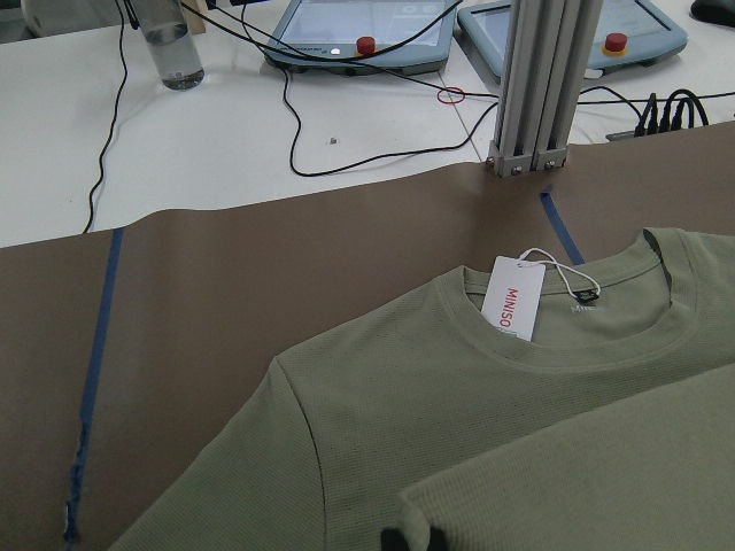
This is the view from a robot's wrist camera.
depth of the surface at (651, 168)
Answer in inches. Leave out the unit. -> 20.0
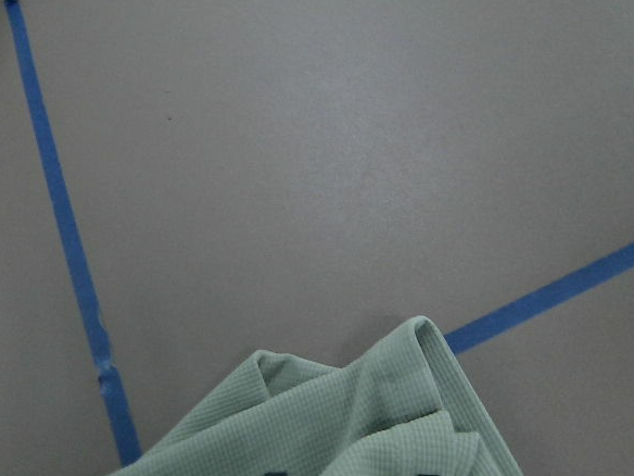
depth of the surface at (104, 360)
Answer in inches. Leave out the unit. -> 9.4
